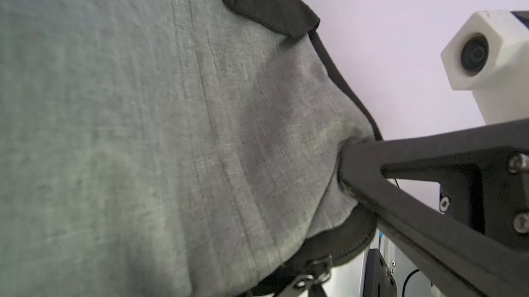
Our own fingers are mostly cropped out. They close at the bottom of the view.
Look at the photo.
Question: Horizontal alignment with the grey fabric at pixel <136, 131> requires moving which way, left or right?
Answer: Left.

